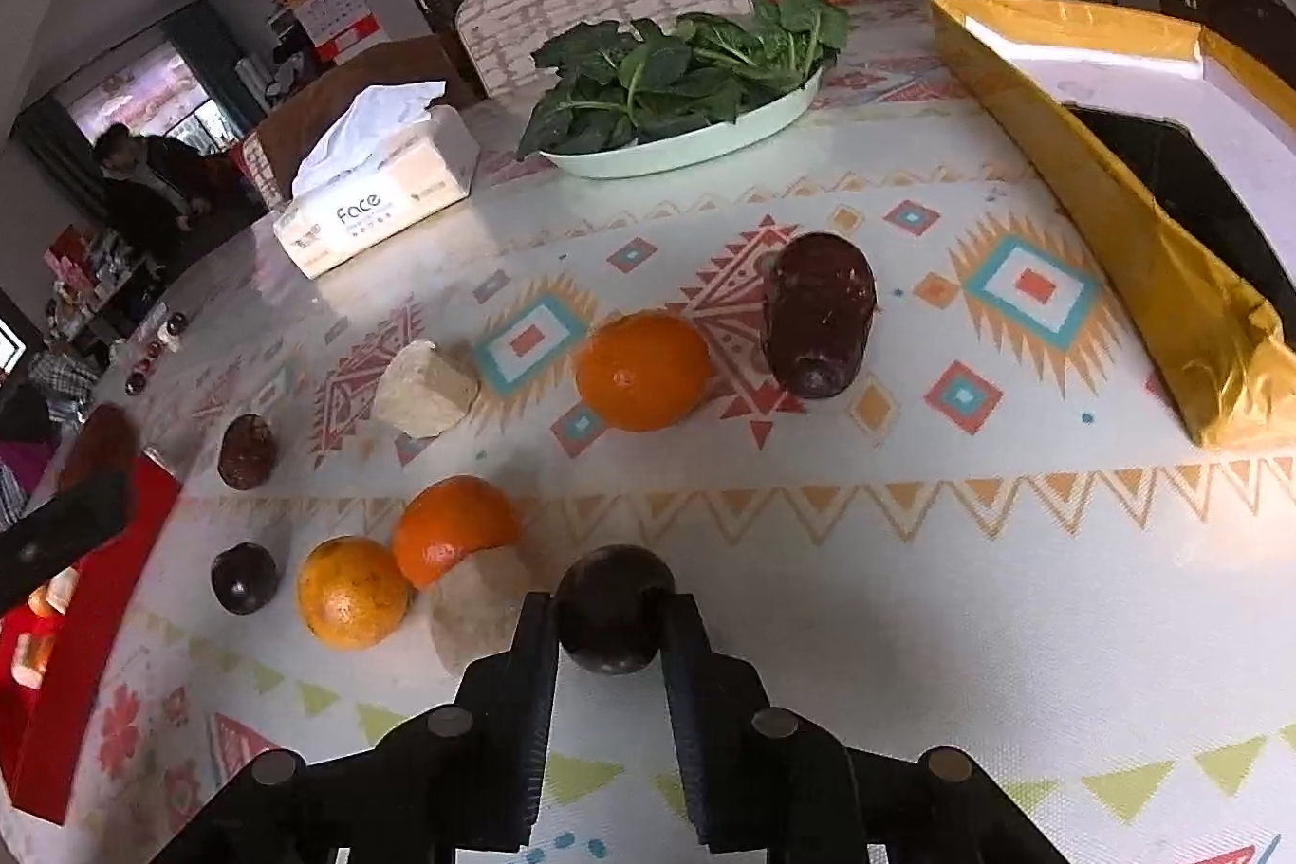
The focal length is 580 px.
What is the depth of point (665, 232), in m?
0.233
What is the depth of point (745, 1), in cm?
59.1
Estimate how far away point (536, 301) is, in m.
0.238
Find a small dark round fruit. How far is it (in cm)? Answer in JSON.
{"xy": [617, 607], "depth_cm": 11.7}
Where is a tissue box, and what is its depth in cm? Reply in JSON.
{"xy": [379, 194], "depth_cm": 33.6}
